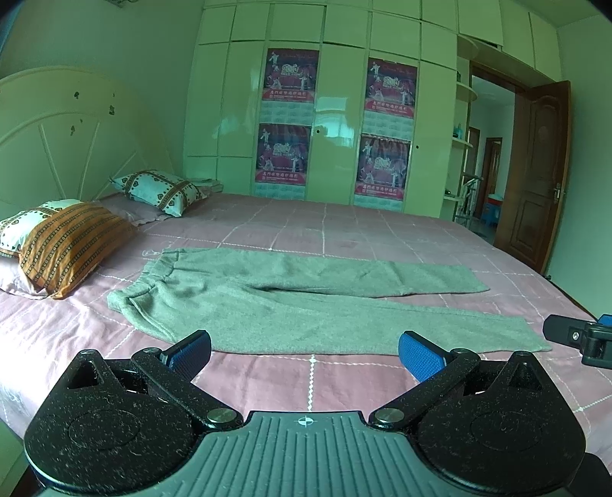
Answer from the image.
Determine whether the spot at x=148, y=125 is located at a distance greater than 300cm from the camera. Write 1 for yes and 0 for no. 0
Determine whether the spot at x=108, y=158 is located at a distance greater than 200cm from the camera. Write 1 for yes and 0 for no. 0
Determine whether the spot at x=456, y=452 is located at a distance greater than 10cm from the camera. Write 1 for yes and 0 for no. 0
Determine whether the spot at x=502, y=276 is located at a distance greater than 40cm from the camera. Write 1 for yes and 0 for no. 1
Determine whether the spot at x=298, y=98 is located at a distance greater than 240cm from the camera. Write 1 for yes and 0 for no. 0
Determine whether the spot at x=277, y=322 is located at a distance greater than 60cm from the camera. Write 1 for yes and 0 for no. 0
